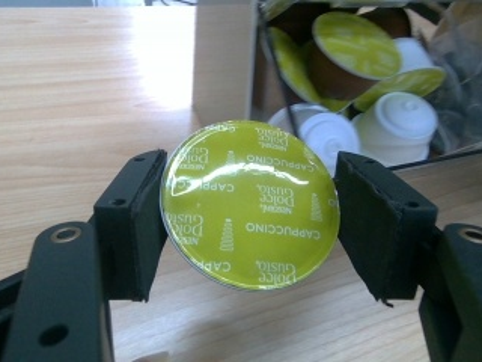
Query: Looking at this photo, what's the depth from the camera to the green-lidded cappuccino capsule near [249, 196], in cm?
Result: 8.7
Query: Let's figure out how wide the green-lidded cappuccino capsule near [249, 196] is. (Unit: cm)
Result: 4.9
